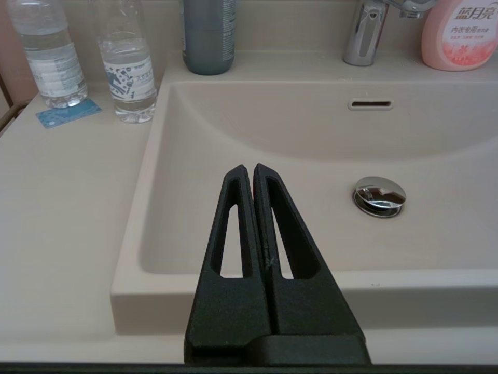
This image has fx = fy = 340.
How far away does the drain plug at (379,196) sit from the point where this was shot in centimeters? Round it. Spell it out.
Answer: forty-five centimetres
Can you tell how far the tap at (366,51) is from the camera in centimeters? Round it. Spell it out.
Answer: forty-nine centimetres
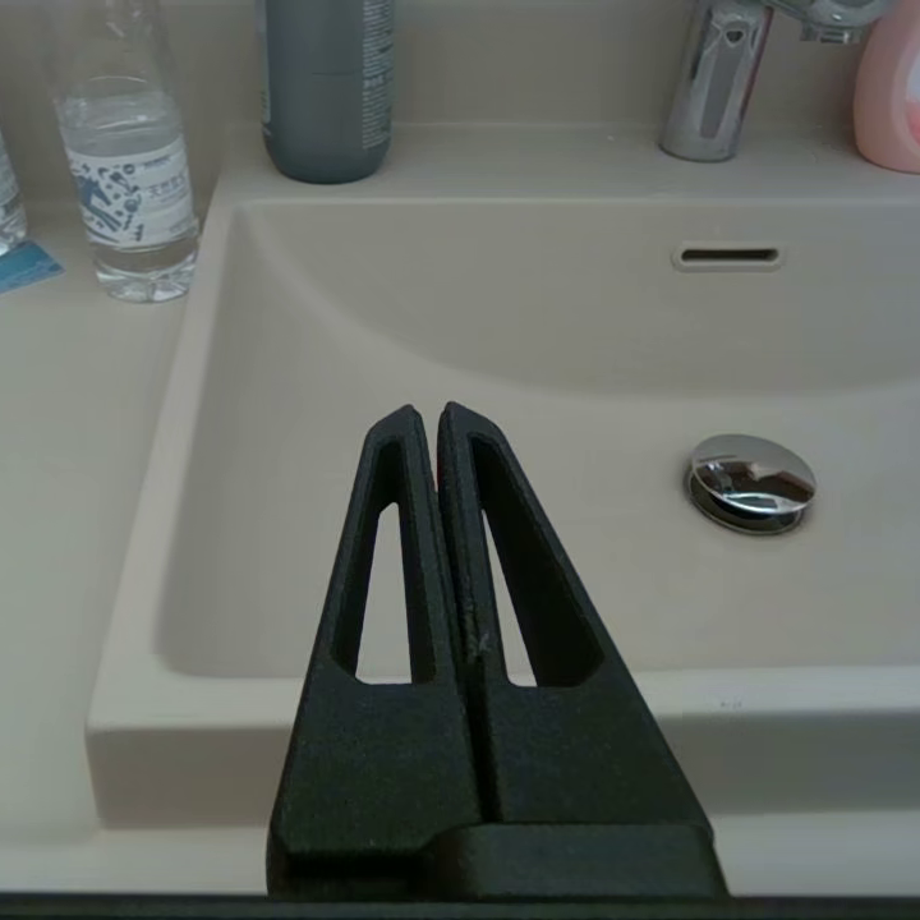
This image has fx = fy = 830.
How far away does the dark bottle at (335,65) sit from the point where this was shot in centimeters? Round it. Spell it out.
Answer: forty-three centimetres
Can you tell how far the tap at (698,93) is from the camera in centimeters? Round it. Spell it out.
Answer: forty-eight centimetres
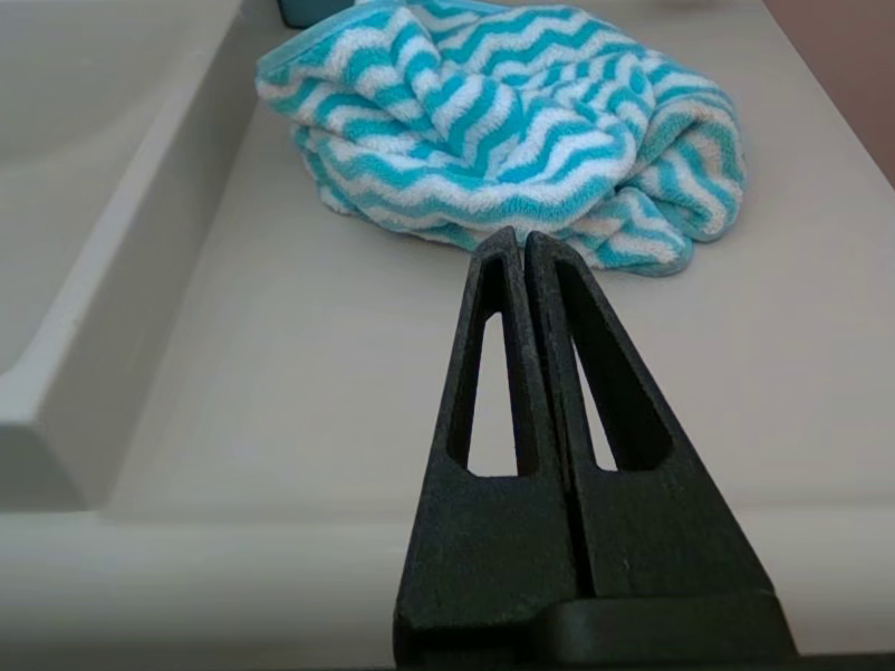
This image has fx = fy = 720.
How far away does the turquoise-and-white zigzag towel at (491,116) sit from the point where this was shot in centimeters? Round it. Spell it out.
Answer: thirty-one centimetres
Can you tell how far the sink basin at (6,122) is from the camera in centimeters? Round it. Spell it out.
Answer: forty-seven centimetres
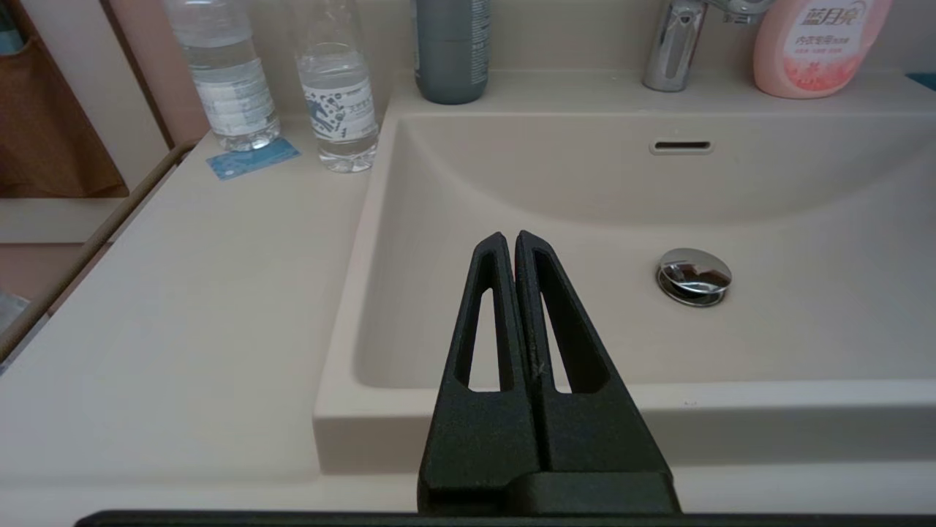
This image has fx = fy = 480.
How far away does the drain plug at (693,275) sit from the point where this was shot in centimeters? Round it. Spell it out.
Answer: forty-five centimetres
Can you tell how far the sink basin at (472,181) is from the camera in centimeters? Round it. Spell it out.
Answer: forty-nine centimetres
